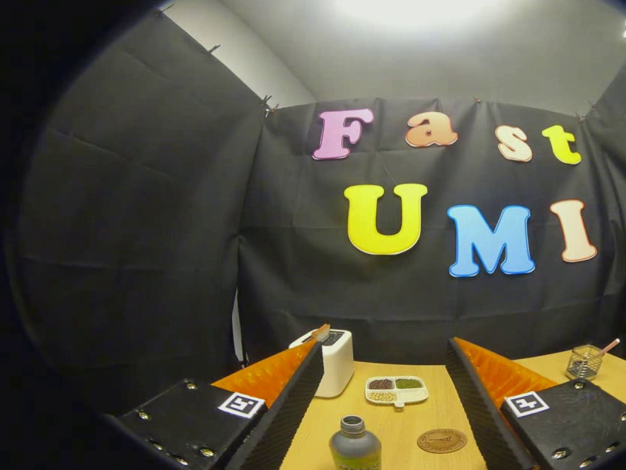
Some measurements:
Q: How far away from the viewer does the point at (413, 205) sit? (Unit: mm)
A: 843 millimetres.
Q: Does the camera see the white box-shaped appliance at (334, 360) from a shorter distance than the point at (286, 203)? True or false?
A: True.
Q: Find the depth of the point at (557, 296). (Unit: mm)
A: 552 millimetres.
